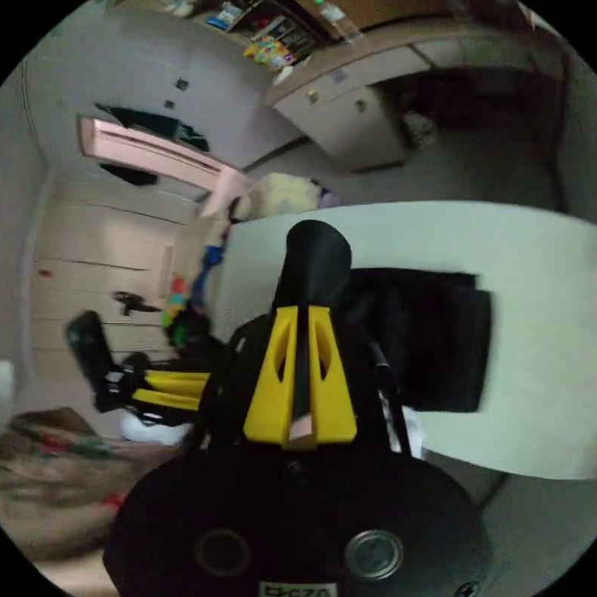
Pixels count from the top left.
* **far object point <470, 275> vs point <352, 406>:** Point <470, 275>
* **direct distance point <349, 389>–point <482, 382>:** 36.2 cm
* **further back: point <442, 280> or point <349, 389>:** Point <442, 280>
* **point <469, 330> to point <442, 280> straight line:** 10.1 cm
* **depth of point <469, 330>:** 28.9 cm
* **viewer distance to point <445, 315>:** 31.1 cm
